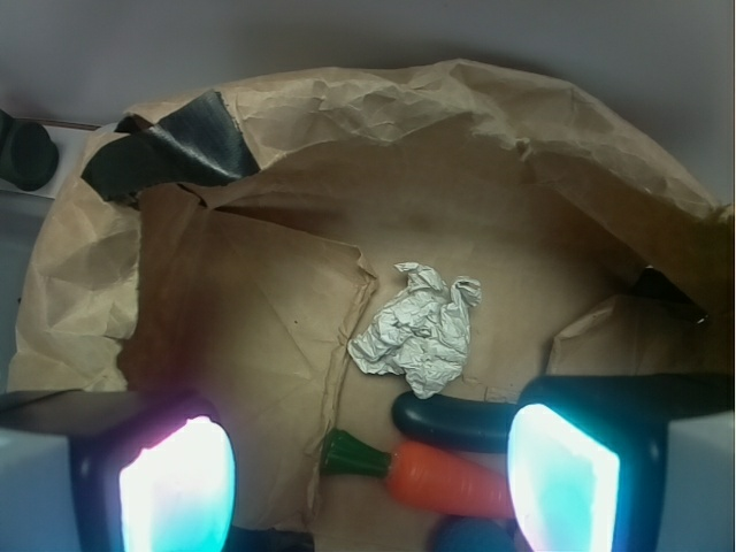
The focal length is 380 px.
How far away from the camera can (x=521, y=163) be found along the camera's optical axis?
152 millimetres

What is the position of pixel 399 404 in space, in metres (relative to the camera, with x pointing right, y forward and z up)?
(0.023, 0.176, -0.057)

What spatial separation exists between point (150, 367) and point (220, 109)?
0.14m

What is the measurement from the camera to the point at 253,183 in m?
0.17

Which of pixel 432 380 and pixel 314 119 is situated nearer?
pixel 314 119

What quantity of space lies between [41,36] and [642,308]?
0.32 m

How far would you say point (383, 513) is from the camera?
183 millimetres

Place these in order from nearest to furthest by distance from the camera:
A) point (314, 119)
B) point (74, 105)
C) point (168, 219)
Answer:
1. point (314, 119)
2. point (168, 219)
3. point (74, 105)

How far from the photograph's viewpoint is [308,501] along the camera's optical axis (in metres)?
0.18

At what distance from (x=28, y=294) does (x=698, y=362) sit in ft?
0.85

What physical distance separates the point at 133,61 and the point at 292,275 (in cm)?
12.5

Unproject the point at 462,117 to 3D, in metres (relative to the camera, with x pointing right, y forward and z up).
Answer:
(0.030, 0.100, 0.044)

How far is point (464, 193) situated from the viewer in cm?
17.9

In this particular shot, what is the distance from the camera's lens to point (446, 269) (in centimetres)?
19.6

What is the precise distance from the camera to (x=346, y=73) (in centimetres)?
9.4

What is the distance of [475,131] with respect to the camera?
0.10 m

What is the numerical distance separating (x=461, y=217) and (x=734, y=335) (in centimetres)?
11.9

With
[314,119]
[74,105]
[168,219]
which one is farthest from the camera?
[74,105]

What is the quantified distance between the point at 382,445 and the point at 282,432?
0.05 m

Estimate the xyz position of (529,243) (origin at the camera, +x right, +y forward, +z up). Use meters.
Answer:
(0.093, 0.194, 0.020)

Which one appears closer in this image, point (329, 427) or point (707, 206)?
point (707, 206)

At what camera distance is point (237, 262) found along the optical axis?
194 millimetres

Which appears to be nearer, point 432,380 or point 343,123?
point 343,123
